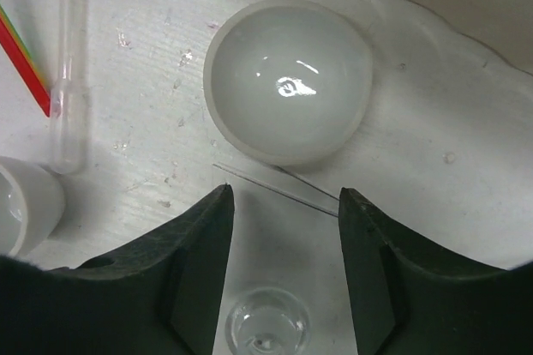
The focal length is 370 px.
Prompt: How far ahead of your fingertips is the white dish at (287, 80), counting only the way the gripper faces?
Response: ~1.9 in

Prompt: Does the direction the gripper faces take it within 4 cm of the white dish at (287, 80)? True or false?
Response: true

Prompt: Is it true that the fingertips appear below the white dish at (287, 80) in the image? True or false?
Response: true

